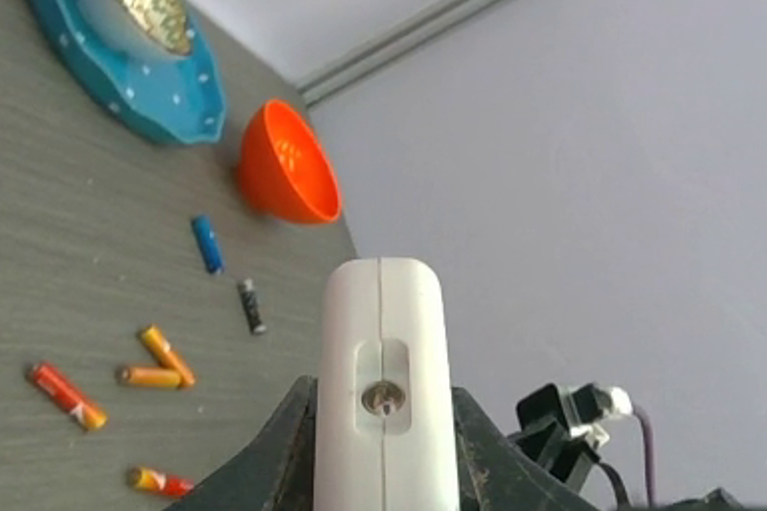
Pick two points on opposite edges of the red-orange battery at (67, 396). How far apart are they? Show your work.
Physical size ≈ 4.3 cm
Endpoints: (34, 367), (101, 427)
Size in pixels = √((101 − 34)² + (427 − 367)²) = 90 px
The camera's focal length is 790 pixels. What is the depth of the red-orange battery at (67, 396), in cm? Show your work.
Depth = focal length × physical size ÷ size in pixels = 790 × 4.3 ÷ 90 = 37.7 cm
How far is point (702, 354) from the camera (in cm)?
77.0
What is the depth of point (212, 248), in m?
0.557
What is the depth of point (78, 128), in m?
0.483
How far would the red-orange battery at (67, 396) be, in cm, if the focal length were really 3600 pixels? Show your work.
Depth = focal length × physical size ÷ size in pixels = 3600 × 4.3 ÷ 90 = 172.0 cm
